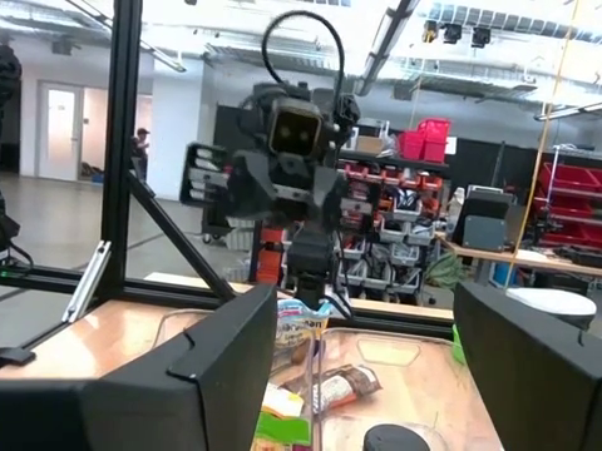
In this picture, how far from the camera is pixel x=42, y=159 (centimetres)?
512.2 cm

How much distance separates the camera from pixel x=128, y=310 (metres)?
0.722 m

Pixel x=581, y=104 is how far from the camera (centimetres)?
464.3 cm

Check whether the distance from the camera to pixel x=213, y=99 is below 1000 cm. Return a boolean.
true

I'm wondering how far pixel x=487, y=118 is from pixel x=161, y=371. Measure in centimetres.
540.4 cm

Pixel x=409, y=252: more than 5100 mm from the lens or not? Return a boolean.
false

